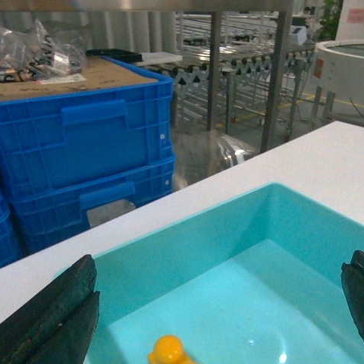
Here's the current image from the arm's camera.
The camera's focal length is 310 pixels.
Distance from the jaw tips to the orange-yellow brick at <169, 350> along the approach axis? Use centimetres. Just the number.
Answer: 8.3
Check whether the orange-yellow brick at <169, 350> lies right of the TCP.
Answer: Nope.
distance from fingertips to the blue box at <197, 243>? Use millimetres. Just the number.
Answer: 287
